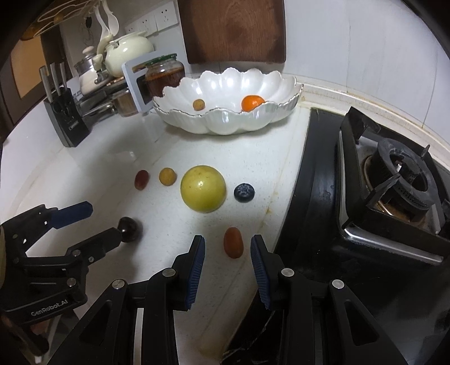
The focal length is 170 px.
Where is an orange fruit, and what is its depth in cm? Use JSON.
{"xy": [250, 102], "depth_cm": 27.3}
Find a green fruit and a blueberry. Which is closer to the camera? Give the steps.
Green fruit: at (204, 188), depth ≈ 16.0 cm
Blueberry: at (244, 191), depth ≈ 18.2 cm
Compare the depths: 16.0 < 18.2
Closer: green fruit
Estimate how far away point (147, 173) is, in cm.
22.9
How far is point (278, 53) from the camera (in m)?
0.274
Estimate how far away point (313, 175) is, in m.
0.197
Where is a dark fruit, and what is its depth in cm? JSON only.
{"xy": [128, 227], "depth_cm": 16.2}
